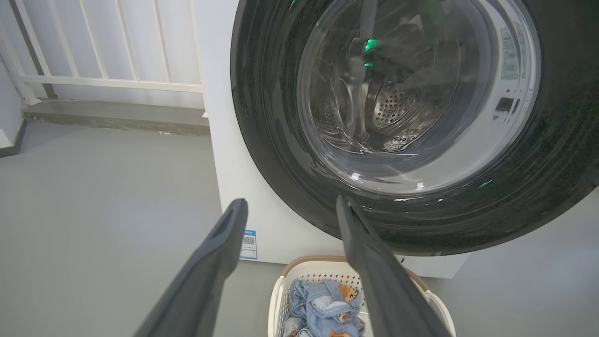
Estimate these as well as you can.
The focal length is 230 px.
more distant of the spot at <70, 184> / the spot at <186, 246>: the spot at <70, 184>
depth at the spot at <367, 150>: 429 millimeters
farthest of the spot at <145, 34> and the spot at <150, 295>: the spot at <145, 34>
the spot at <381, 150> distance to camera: 430 millimeters
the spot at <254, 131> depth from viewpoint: 360 millimeters
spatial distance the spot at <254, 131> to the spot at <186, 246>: 446 millimeters
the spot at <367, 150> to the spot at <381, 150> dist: 26 millimeters
